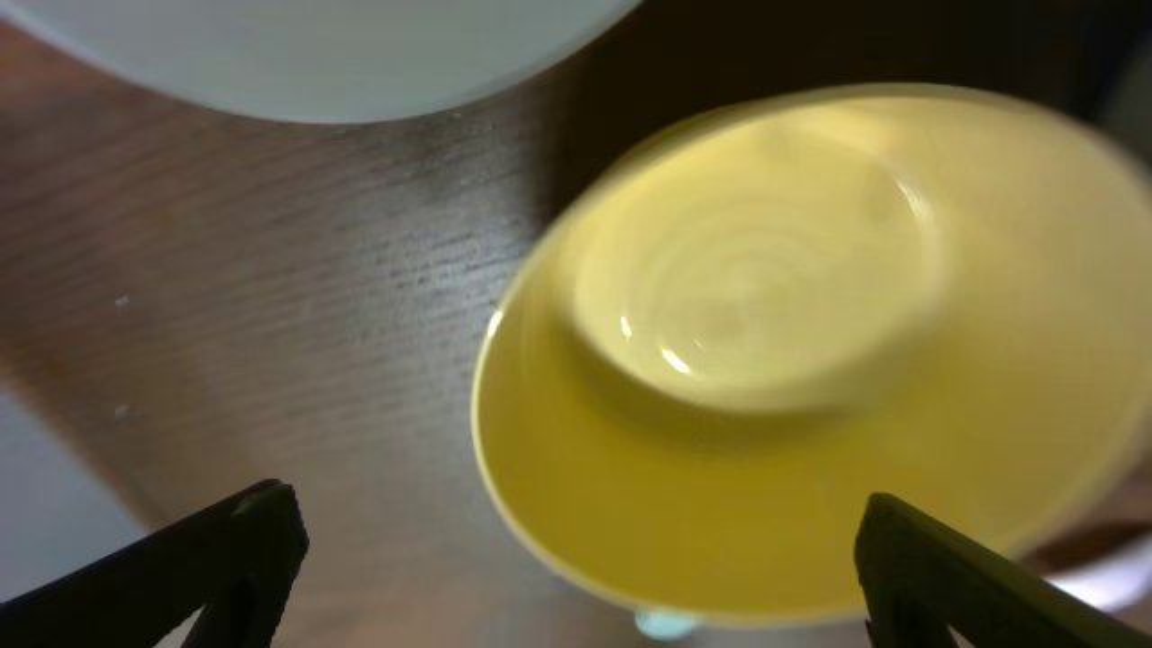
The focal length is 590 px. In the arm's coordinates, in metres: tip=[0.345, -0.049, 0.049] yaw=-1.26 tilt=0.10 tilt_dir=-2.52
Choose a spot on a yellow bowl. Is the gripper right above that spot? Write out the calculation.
Yellow bowl: at (677, 495)
Spot straight below the gripper: (564, 347)
Error right in the image ≈ 0.030 m
Error up in the image ≈ -0.039 m
Image right, in the arm's axes = (cos(yaw), sin(yaw)) = (cos(-1.26), sin(-1.26)) = (0.306, -0.952)
Image up, in the arm's axes = (-sin(yaw), cos(yaw)) = (0.952, 0.306)
Move = error right * image right + error up * image up = 0.030 * (0.306, -0.952) + (-0.039) * (0.952, 0.306) = (-0.028, -0.040) m
Goal = tip + move = (0.345, -0.049) + (-0.028, -0.040) = (0.317, -0.089) m
Length of the move = sqrt((-0.028)^2 + (-0.040)^2) = 0.049 m
Lined up (within 0.02 m)? 0.049 >= 0.02, so no
